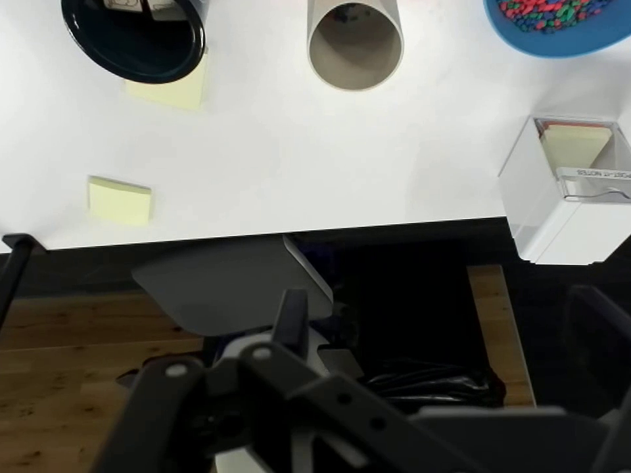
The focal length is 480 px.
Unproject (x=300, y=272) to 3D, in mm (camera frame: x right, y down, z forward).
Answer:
(-42, 104, 1408)

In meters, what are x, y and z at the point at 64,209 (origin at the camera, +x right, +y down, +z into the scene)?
(-0.371, -0.040, 0.743)

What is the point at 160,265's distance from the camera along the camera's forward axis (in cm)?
141.1

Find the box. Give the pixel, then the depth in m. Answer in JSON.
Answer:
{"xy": [585, 233], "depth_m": 0.529}

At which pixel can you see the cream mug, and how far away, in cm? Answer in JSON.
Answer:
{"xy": [354, 60], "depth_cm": 43.9}

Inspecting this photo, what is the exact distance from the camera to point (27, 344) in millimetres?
2569

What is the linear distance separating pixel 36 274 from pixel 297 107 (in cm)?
248.3

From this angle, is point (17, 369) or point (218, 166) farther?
point (17, 369)

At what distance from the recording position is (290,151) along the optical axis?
0.627 m

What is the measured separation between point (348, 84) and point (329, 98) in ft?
0.441

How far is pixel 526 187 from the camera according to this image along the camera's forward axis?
1.884 feet

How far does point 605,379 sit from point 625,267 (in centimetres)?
247.8

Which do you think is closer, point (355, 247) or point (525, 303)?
point (355, 247)

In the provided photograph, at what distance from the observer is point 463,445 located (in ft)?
0.280

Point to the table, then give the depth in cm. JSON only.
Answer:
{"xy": [319, 178], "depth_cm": 66.5}

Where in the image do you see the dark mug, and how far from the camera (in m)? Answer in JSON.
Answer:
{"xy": [142, 52], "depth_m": 0.432}

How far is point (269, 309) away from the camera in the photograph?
5.089 ft

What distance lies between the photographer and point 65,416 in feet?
7.440

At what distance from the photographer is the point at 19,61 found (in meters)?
0.534

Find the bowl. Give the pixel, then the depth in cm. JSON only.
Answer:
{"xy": [582, 43], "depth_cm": 42.2}

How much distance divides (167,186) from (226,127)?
0.487 feet

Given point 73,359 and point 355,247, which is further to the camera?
point 73,359
